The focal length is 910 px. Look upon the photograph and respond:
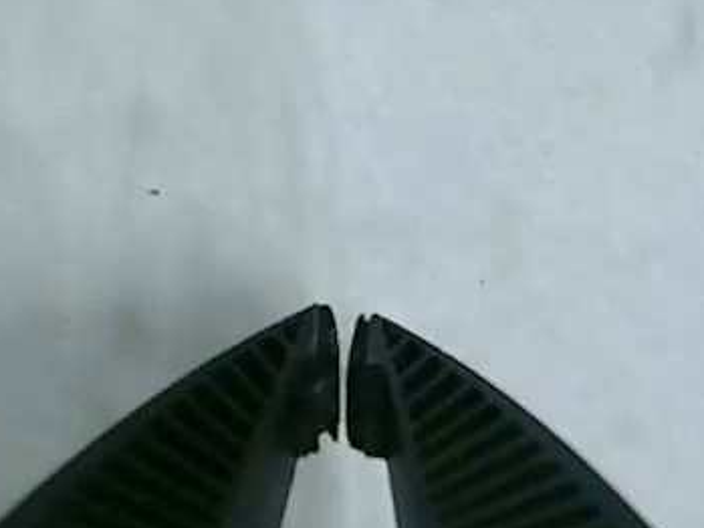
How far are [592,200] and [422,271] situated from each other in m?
0.032

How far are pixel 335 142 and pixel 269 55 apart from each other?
0.055ft

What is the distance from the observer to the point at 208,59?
5.34 inches

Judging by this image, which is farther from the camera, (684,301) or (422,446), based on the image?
(684,301)

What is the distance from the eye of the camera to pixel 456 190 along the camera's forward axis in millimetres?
146

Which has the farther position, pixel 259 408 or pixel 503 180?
pixel 503 180

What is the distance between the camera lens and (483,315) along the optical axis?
147mm

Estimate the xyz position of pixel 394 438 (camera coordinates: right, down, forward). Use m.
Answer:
(0.005, 0.020, 0.107)

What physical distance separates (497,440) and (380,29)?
7.1 cm

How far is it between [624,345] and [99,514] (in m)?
0.094

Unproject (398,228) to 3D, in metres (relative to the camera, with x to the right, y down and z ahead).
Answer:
(0.007, -0.006, 0.144)

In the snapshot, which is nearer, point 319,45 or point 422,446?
point 422,446

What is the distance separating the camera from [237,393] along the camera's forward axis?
0.111m

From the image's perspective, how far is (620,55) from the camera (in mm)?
153

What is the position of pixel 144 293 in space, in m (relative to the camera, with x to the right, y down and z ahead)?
(-0.030, 0.004, 0.134)

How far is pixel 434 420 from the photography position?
10.5 centimetres

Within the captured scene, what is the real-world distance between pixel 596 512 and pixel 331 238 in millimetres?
63

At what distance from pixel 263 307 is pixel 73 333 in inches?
1.07

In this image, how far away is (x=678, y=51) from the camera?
0.511ft

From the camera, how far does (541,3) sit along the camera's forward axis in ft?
0.489

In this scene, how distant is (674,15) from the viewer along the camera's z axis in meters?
0.155
